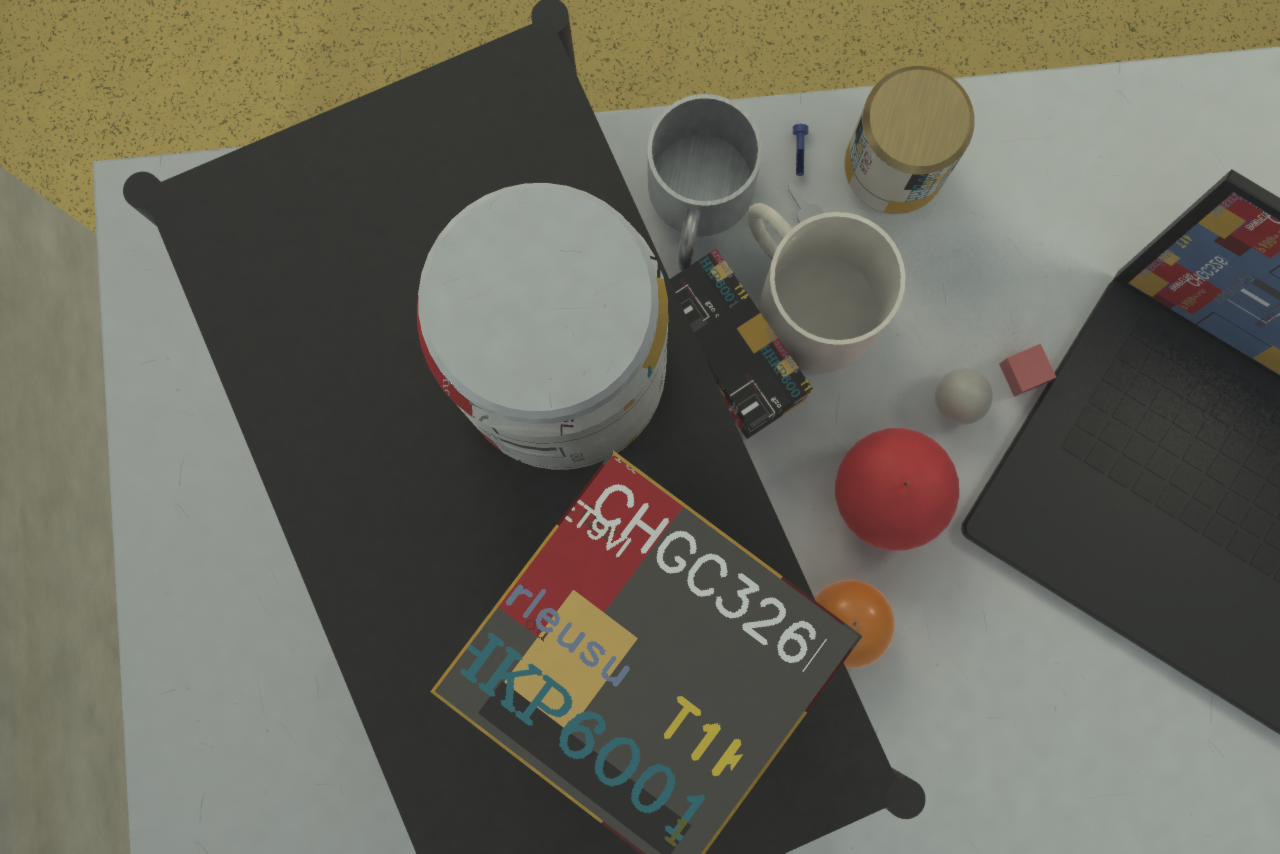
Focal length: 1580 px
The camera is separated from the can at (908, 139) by 1.04 m.
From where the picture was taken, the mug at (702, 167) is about 1.15 m away.
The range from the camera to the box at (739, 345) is 1.08 m.
